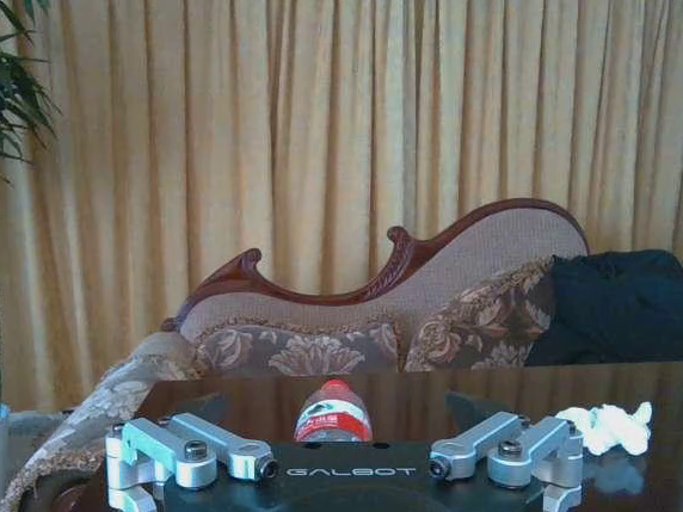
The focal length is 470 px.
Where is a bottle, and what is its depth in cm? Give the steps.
Location: (332, 418)
Edges: (301, 410), (367, 410)
Size in pixels = 367 - 301 = 66 px
Real size ~ 5.5 cm
Distance from the camera = focal length * real size / size in pixels = 470 * 5.5 / 66 = 39.2 cm
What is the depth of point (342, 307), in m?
1.782
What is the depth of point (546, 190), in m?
2.377
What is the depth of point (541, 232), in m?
1.814
